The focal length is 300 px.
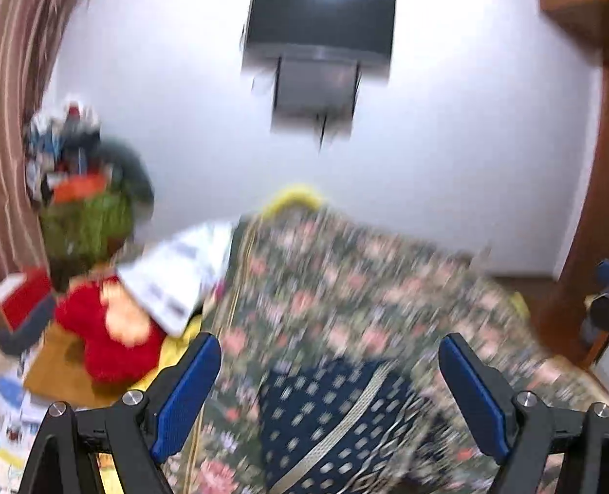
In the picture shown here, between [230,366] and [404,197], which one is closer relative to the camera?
[230,366]

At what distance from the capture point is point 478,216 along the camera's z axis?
1.704 m

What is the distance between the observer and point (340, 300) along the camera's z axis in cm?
67.7

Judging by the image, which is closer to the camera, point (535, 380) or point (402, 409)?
point (402, 409)

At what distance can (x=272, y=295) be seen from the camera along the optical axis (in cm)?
68.1

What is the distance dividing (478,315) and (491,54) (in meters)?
1.653

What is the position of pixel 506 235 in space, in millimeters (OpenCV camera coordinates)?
(1410, -94, 1761)

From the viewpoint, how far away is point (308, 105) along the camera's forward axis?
1379 mm

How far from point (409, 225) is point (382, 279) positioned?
1.077m

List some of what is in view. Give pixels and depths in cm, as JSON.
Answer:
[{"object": "floral bedspread", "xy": [353, 282], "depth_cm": 77.4}]

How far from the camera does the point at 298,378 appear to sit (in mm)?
358

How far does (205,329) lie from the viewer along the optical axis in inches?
21.81

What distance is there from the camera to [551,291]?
177.3cm

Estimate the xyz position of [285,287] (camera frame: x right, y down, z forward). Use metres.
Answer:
(-0.047, 0.096, 0.709)

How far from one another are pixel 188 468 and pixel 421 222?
5.718 ft

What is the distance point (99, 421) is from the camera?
0.194ft

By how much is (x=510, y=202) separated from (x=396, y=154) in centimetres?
91.4

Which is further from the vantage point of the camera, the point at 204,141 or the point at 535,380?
the point at 204,141
